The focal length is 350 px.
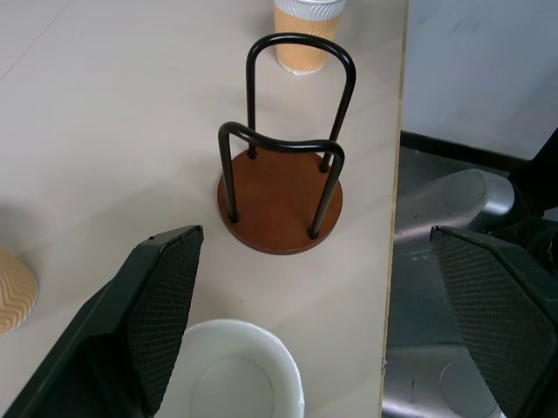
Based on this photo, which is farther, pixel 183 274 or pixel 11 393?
pixel 11 393

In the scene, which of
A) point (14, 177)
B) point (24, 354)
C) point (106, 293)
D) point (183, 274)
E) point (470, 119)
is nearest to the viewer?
point (106, 293)

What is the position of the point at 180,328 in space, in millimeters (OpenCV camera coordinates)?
(-25, 29, 85)

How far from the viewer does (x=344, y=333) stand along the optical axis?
0.825ft

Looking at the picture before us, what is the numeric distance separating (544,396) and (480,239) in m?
0.035

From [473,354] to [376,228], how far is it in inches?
8.36

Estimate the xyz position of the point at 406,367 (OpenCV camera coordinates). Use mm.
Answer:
(141, 174, 374)

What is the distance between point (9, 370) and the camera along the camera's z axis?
0.227m

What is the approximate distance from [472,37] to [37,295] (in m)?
0.910

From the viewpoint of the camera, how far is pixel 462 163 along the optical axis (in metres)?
1.043

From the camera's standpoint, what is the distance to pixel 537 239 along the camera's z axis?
0.335m

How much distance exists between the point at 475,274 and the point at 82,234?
0.281m

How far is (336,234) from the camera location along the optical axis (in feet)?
0.938

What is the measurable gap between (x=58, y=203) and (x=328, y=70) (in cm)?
29.6

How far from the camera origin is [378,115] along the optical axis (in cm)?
34.9

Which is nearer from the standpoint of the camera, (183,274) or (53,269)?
(183,274)

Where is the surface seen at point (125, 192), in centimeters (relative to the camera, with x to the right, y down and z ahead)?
(-13.1, -1.6, 29.2)

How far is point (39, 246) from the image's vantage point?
26.7cm

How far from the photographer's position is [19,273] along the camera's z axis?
21.8 cm

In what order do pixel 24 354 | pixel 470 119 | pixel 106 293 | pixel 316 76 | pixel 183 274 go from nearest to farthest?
pixel 106 293 < pixel 183 274 < pixel 24 354 < pixel 316 76 < pixel 470 119

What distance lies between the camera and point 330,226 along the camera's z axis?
0.918 ft

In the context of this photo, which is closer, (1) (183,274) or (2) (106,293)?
(2) (106,293)

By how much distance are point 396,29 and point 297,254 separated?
1.048 feet
